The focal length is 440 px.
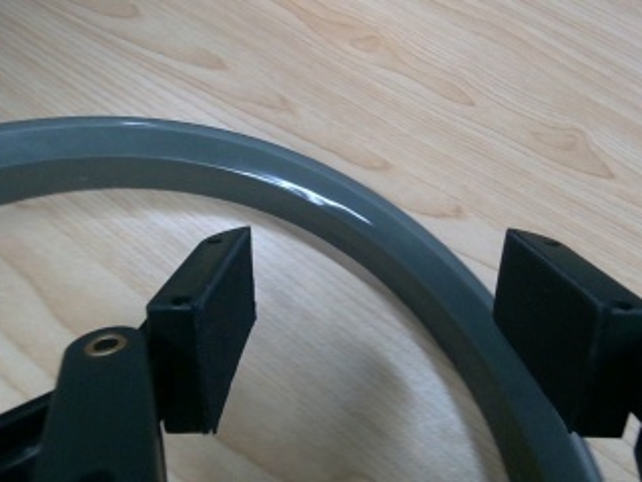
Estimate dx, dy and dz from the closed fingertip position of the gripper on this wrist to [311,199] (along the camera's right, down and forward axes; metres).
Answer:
(-0.015, -0.022, 0.034)

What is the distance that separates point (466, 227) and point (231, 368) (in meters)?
0.112

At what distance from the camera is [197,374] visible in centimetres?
6.9

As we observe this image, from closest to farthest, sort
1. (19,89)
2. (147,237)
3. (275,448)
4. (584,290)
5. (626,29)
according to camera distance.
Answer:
(584,290), (275,448), (147,237), (19,89), (626,29)

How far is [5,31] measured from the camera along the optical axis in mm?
182

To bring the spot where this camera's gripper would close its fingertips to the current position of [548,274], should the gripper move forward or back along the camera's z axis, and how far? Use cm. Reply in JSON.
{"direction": "back", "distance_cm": 3.3}

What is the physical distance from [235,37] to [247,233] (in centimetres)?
14.0

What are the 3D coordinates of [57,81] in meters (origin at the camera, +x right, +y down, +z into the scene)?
(-0.104, -0.063, 0.173)

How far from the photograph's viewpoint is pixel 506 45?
8.71 inches

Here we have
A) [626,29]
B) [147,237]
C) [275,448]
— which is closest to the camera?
[275,448]

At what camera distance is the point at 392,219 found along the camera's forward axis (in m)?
0.142

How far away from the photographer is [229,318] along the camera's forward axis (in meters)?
0.081

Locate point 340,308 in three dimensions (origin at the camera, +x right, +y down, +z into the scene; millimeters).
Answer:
(6, 22, 142)

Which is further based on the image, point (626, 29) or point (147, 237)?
point (626, 29)

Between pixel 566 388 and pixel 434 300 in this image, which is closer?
pixel 566 388

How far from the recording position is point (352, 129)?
18.0 cm

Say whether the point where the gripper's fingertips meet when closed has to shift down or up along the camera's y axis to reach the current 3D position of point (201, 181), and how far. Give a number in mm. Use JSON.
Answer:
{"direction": "up", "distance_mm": 29}

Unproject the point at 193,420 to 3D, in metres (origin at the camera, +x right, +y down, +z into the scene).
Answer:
(-0.021, 0.029, 0.071)

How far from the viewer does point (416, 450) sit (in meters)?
0.124

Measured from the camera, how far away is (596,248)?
0.544 ft

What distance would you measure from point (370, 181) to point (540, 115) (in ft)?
0.310

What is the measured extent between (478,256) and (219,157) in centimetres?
9.8

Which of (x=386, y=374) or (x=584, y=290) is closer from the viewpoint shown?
(x=584, y=290)

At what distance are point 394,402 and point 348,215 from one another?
0.060m

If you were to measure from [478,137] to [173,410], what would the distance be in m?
0.165

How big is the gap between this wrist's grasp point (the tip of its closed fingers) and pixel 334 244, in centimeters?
4.1

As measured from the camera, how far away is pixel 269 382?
0.128 meters
